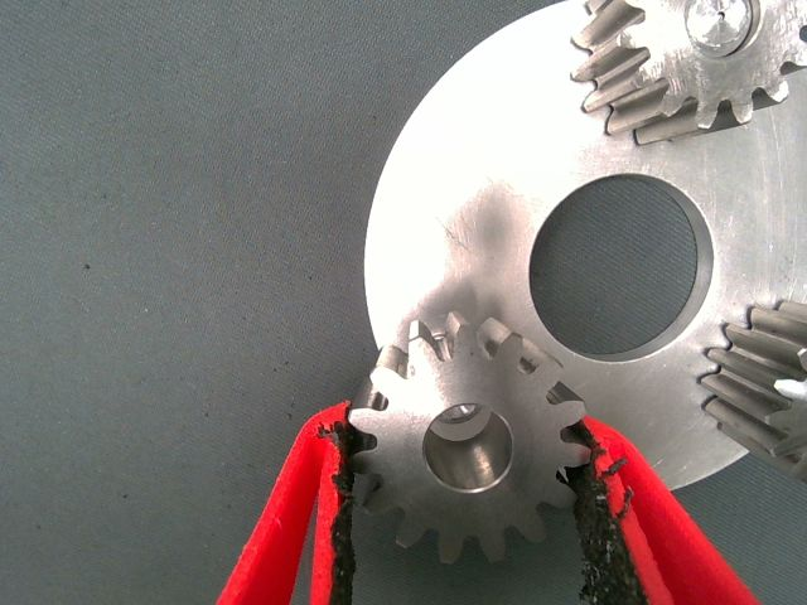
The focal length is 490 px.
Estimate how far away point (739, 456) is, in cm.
14.6
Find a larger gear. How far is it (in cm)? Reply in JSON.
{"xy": [492, 391], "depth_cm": 8.2}
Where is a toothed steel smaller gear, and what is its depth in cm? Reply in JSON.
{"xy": [758, 406], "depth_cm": 12.0}
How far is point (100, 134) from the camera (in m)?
0.128
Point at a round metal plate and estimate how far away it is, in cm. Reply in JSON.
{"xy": [499, 141], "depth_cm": 12.6}
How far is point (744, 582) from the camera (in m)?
0.165
